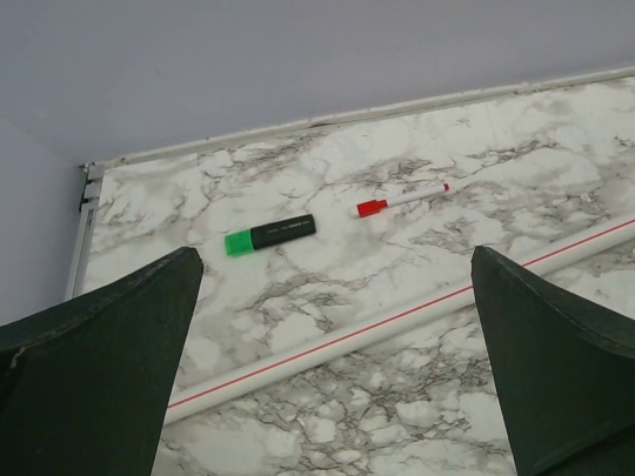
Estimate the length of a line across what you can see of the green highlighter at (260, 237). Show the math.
True span ≈ 10.4 cm
Endpoints: (226, 247), (314, 222)
Span in pixels = √((314 − 226)² + (247 − 222)²) = 91 px
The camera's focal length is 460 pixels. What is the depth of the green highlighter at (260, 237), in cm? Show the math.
Depth = focal length × true span ÷ span in pixels = 460 × 10.4 ÷ 91 = 52.6 cm
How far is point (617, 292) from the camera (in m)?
0.44
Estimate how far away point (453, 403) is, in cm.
42.6
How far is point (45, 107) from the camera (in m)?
0.54
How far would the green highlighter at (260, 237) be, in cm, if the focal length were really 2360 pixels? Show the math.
Depth = focal length × true span ÷ span in pixels = 2360 × 10.4 ÷ 91 = 269.7 cm
